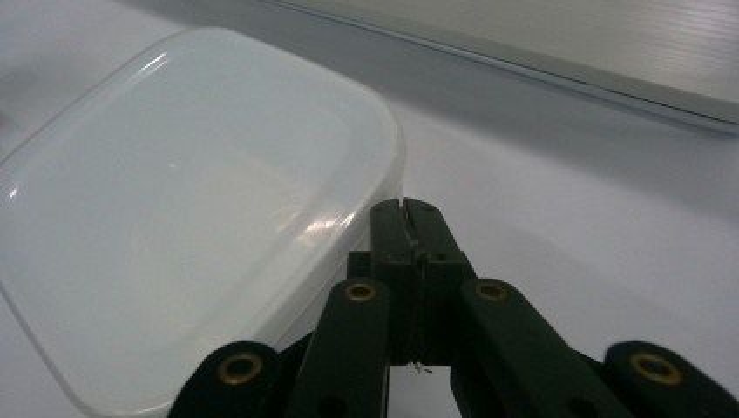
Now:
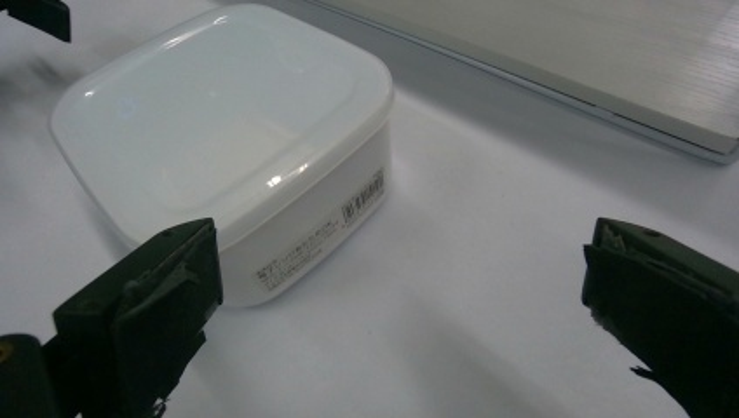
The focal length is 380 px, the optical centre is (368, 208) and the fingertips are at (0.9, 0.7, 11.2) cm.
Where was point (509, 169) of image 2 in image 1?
[501, 173]
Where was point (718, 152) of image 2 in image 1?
[732, 122]
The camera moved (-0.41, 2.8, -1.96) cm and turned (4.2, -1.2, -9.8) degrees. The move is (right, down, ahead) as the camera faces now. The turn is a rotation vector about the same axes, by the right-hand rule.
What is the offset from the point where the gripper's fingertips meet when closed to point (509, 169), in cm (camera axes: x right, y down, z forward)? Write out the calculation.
Same point in image 1: (501, 173)
Lens distortion: small
Without the rotation = (501, 173) rotated by (-4.2, 1.2, 9.8) degrees = (511, 225)
Parallax in y = 225 - 169 = 56 px
Pixels from centre = 225 - 208 = 17 px
Depth = (focal length · move down - pixels from centre · move ahead) / parallax = (380 · 2.8 - 17 · (-1.96)) / 56 = (1064 - (-33.32)) / 56 = 1097.32 / 56 = 19.6 cm
Right of the camera = (x - centre x) · depth / focal length = (509 - 368) · 19.6 / 380 = 7.3 cm
Down from the camera = (y - centre y) · depth / focal length = (169 - 208) · 19.6 / 380 = -2.0 cm
Offset = (right, down, depth) - fingertips = (7.3, -2.0, 19.6) - (0.9, 0.7, 11.2) = (6.4, -2.7, 8.4) cm
If I closed now, would that point be between the fingertips? no
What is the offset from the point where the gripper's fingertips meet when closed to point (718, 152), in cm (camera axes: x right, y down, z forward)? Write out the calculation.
Same point in image 1: (732, 122)
Lens distortion: small
Without the rotation = (732, 122) rotated by (-4.2, 1.2, 9.8) degrees = (752, 214)
Parallax in y = 214 - 152 = 62 px
Pixels from centre = 214 - 208 = 6 px
Depth = (focal length · move down - pixels from centre · move ahead) / parallax = (380 · 2.8 - 6 · (-1.96)) / 62 = (1064 - (-11.76)) / 62 = 1075.76 / 62 = 17.4 cm
Right of the camera ≈ 16.2 cm
Down from the camera ≈ -2.6 cm
Offset = (right, down, depth) - fingertips = (16.2, -2.6, 17.4) - (0.9, 0.7, 11.2) = (15.3, -3.3, 6.2) cm
If I closed now, would that point be between the fingertips? no
